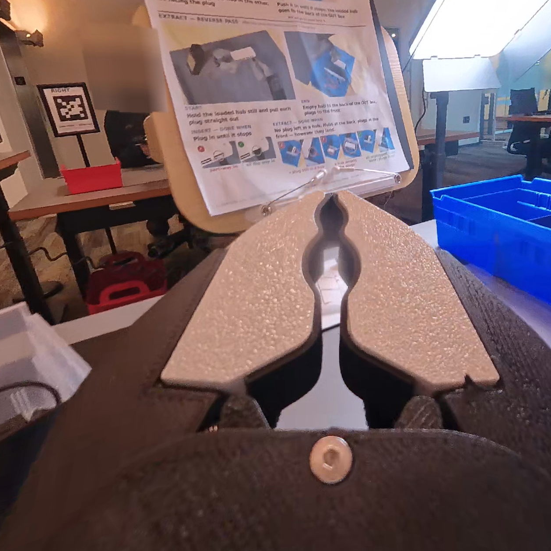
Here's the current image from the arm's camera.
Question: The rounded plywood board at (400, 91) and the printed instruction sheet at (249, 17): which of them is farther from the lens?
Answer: Farther: the rounded plywood board

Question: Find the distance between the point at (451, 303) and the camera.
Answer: 76 mm.

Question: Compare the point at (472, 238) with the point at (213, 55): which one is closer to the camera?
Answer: That would be the point at (213, 55).

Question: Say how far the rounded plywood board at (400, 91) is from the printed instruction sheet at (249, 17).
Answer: Approximately 224 mm.

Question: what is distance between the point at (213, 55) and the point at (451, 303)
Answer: 362 mm or so.

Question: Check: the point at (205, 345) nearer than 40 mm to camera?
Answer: no

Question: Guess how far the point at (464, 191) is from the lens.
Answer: Approximately 569 mm.

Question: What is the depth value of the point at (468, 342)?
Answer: Estimated at 69 mm.

